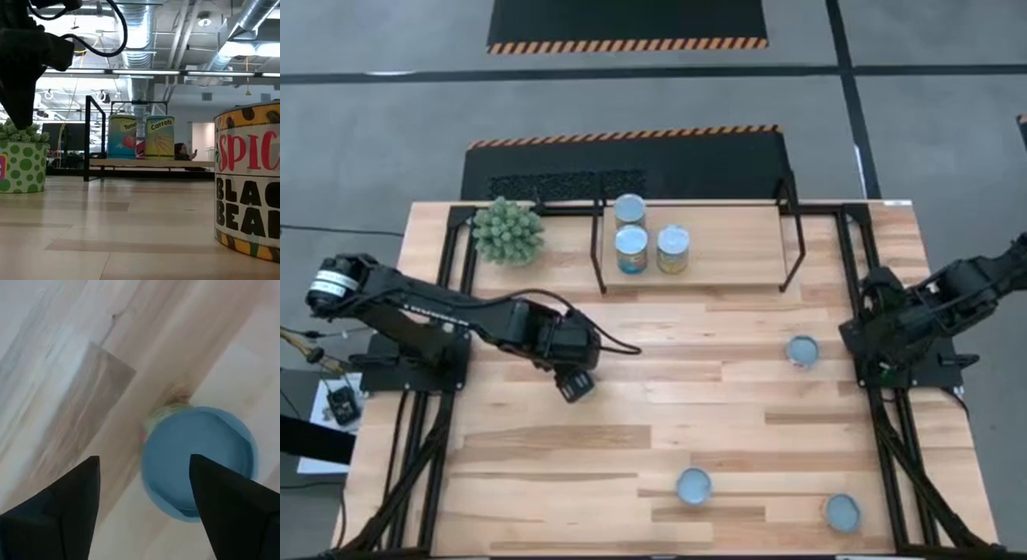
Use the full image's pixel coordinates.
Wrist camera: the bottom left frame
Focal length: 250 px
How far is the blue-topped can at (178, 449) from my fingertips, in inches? 1.5 inches
